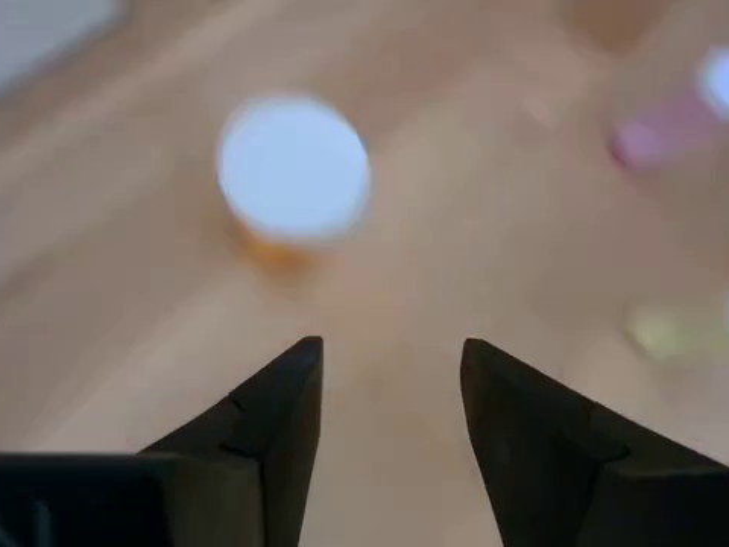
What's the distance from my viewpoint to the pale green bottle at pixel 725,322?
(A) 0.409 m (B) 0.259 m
(B)
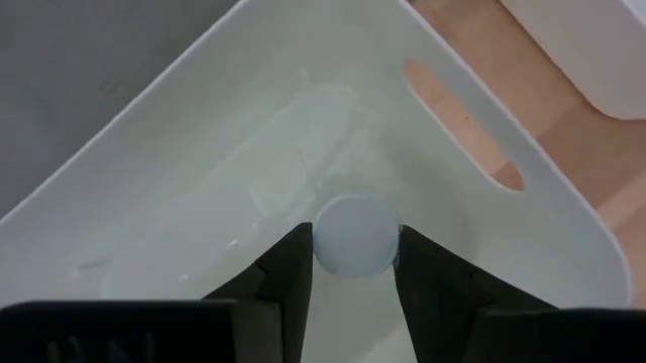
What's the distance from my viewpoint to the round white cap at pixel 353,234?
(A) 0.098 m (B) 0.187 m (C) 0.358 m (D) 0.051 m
(A)
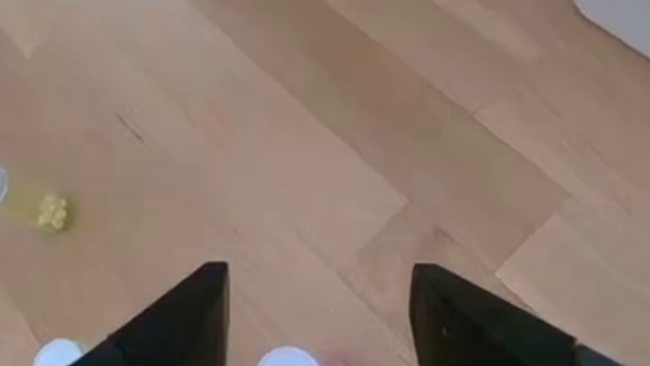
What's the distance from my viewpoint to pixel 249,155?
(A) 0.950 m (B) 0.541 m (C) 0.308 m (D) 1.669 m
(C)
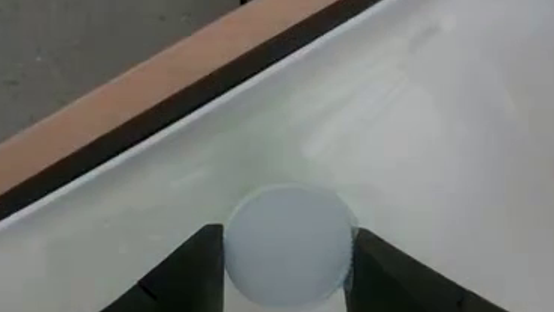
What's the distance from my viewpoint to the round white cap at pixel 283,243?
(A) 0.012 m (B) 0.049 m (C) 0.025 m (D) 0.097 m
(D)
